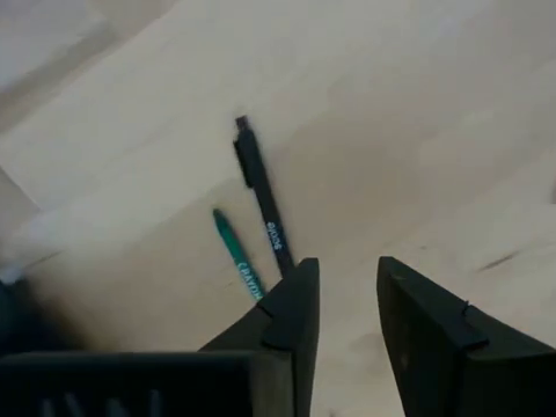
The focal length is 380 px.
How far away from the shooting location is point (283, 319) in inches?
2.70

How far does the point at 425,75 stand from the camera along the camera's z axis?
211 millimetres

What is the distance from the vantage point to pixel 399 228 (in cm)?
23.6

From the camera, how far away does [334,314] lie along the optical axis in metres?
0.254

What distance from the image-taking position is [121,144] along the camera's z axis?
233mm

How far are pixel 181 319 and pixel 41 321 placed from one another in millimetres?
90

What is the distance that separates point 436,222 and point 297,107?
0.114 meters

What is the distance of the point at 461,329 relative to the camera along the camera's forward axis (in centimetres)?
6.1

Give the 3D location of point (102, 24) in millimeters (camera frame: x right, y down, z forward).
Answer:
(-96, -101, 216)

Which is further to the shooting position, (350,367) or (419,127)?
(350,367)

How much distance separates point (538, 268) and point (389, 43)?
177mm

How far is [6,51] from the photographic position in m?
0.223

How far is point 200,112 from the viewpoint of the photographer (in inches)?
8.84

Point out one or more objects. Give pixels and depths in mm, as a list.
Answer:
- black pen (260, 190): 233 mm

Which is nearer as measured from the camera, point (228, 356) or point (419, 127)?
point (228, 356)

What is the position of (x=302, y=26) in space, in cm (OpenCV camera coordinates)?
(1.4, -10.1, 20.8)

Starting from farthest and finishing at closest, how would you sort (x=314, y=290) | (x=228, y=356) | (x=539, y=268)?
(x=539, y=268) → (x=314, y=290) → (x=228, y=356)

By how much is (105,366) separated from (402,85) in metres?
0.216
